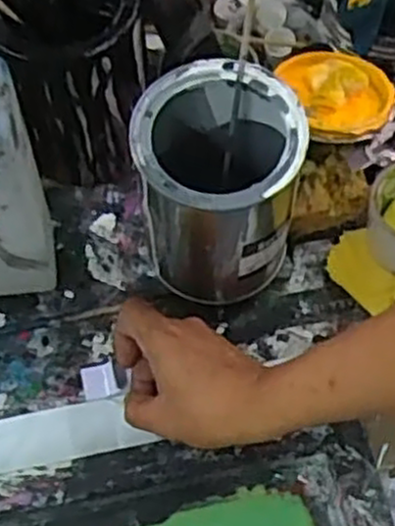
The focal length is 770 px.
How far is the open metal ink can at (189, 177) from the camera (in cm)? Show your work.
Edge pixels: (218, 58), (218, 305)
Actual span ≈ 17.4 cm
Span in the image = 305 − 58 = 247 px
Distance = focal length × actual span / span in the image = 770 × 17.4 / 247 = 54.2 cm
